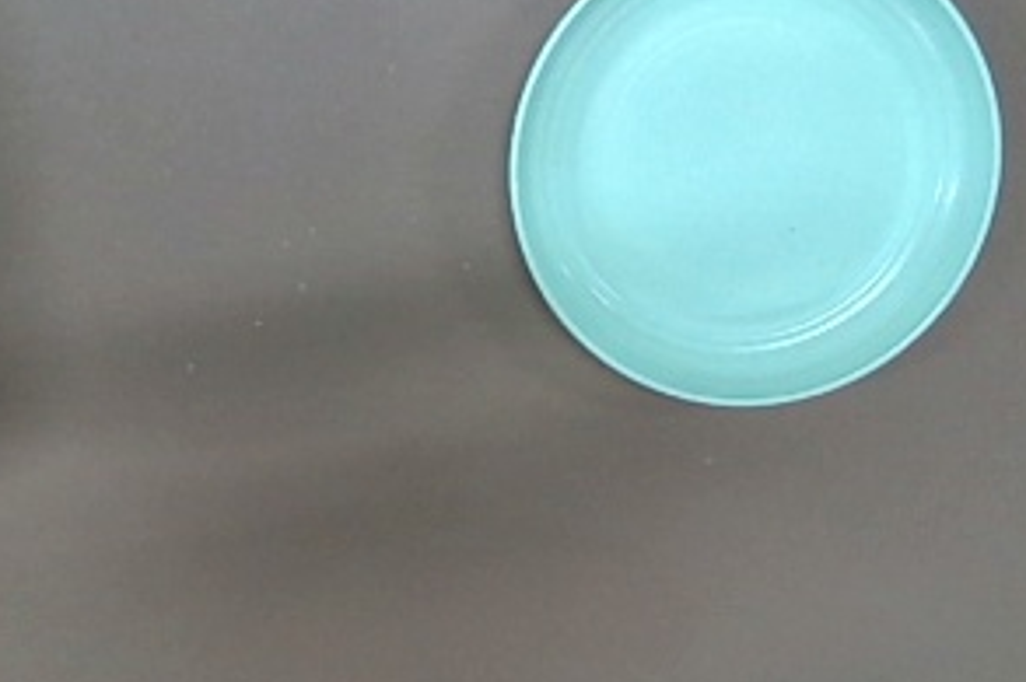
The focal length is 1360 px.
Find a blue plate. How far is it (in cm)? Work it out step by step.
Pixel: (754, 152)
Edge pixels: (513, 160), (999, 160)
Span in pixels = 999 - 513 = 486 px
Real span ≈ 19.9 cm
Depth = focal length · real span / span in pixels = 1360 · 19.9 / 486 = 55.7 cm
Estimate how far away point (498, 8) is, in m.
0.55
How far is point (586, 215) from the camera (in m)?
0.56
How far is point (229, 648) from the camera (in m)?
0.61
